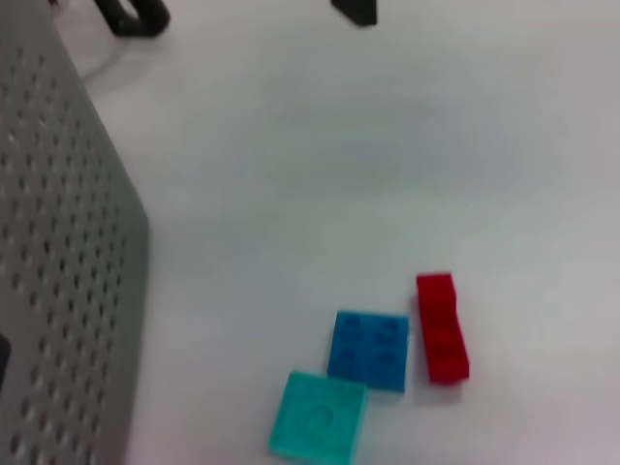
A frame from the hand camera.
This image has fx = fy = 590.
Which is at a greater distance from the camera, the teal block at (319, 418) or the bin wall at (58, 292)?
teal block
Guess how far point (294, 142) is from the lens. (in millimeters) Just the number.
344
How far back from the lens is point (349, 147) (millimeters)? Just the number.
334
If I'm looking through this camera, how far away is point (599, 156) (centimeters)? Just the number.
30.3
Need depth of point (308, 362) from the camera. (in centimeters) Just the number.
25.5
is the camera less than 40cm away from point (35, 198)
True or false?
true
